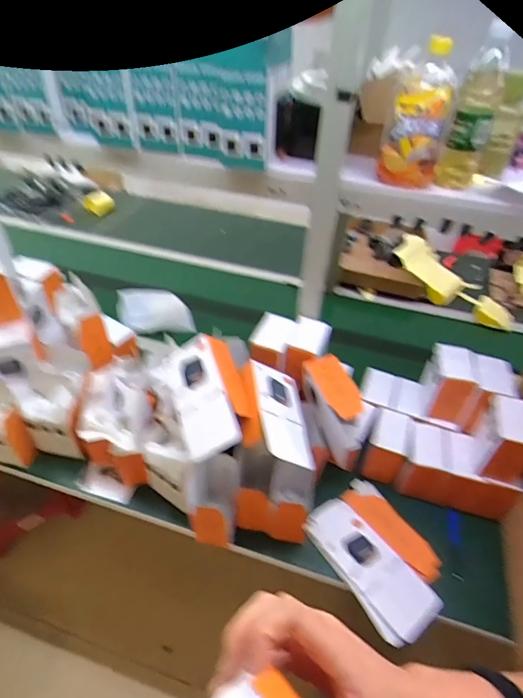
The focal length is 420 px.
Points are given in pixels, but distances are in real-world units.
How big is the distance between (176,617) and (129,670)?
0.677 feet

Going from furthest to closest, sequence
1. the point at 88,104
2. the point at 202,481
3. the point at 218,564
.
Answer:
the point at 218,564 → the point at 88,104 → the point at 202,481

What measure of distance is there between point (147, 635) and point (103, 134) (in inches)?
55.87

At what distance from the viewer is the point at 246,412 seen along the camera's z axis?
2.237 feet

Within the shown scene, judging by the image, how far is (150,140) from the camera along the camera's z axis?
30.30 inches

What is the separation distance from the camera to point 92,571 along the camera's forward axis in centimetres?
137.6

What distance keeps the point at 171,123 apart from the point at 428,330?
899mm

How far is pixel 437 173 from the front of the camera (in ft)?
2.29

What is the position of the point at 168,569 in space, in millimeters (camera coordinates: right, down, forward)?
(-302, 715, 1361)

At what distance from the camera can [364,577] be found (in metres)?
0.69

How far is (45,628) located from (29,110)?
1460 mm

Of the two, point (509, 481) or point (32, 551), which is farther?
point (32, 551)

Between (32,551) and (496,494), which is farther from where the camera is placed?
(32,551)

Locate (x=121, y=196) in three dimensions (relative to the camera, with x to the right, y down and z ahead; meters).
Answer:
(-0.590, -0.641, 1.766)

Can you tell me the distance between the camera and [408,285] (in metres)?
1.20

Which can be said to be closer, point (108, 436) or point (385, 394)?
point (108, 436)

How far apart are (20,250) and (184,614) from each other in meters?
1.20

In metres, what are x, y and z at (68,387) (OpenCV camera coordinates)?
(-0.363, 0.072, 0.786)

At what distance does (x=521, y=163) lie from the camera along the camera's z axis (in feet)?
2.60

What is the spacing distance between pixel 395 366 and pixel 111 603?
1.17 m

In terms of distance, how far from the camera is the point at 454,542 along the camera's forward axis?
723mm

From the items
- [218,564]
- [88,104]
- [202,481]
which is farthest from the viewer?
[218,564]

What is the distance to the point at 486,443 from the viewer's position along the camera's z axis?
69.1 centimetres
